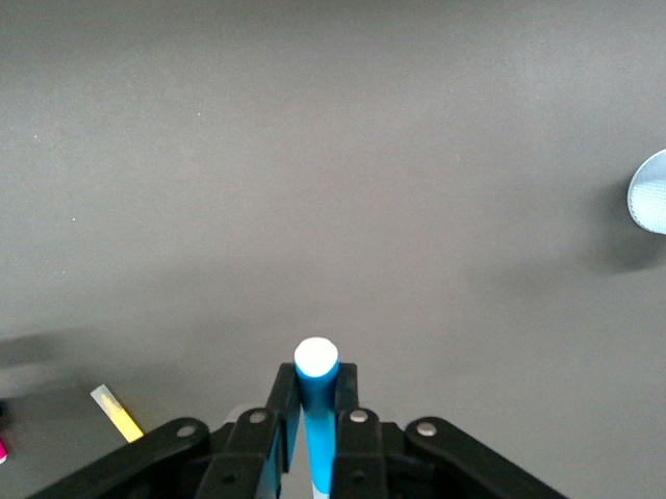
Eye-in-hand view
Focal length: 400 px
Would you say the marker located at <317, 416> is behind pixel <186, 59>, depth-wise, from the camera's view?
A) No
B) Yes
A)
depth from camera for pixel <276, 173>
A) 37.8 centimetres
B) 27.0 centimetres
A)
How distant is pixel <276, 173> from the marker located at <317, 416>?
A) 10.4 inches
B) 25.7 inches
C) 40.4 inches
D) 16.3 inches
A)
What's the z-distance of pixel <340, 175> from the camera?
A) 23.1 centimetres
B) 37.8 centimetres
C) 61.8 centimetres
B)
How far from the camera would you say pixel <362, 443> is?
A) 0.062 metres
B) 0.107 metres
B)
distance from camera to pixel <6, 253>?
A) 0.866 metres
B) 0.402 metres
B)
